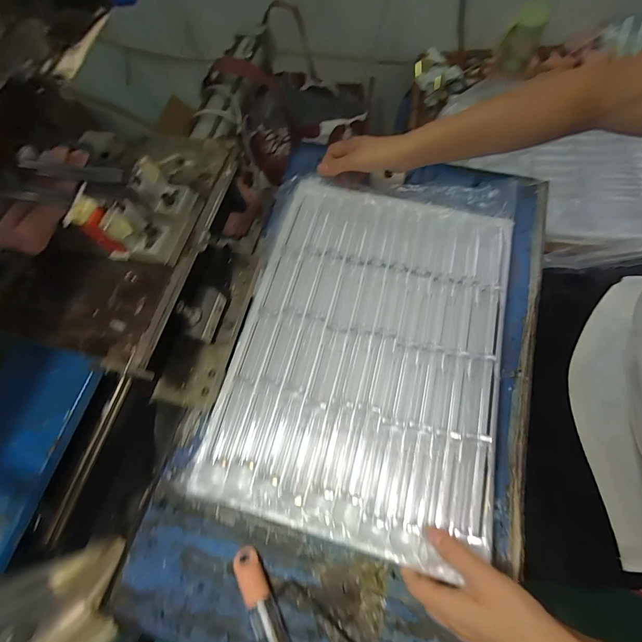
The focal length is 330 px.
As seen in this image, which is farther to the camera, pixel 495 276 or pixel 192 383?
pixel 495 276

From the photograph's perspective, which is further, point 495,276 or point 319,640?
point 495,276

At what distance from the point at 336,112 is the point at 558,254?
0.53 m

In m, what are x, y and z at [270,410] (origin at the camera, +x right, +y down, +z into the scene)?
(-0.057, 0.100, 0.374)

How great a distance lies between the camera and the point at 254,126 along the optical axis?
2.373 ft

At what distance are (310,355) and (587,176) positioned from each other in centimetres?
70.5

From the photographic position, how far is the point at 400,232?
0.45m

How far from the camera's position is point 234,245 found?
1.914 ft

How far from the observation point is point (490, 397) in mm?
365

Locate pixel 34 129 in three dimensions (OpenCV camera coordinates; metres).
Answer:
(-0.345, -0.230, 0.400)

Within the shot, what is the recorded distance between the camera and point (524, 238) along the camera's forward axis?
1.562 feet

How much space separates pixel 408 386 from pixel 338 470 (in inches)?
4.62

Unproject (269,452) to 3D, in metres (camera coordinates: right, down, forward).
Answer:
(-0.055, 0.142, 0.358)

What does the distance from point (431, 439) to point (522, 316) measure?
0.22 metres

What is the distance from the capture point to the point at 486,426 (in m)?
0.35

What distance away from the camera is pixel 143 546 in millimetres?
364

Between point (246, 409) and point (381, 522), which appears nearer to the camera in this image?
point (381, 522)

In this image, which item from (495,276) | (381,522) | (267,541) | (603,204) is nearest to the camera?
(381,522)

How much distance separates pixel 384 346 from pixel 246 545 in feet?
0.86

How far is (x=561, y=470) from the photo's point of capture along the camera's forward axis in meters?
0.49

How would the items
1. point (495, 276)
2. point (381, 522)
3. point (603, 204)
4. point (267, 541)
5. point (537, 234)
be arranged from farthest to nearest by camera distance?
point (603, 204) > point (537, 234) > point (495, 276) > point (267, 541) > point (381, 522)

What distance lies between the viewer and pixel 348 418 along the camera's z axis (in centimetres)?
36.1

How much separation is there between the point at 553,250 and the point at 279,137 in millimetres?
539
